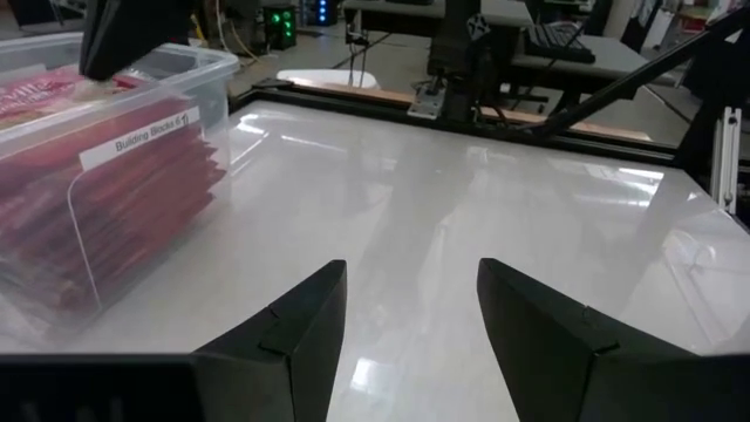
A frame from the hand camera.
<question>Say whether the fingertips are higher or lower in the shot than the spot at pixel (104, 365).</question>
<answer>Higher.</answer>
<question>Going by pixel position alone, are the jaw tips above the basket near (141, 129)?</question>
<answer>No.</answer>
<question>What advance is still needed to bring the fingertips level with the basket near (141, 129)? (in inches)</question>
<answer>6.9 inches.</answer>
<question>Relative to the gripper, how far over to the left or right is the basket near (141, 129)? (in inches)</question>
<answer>Left: 7.0 inches.</answer>
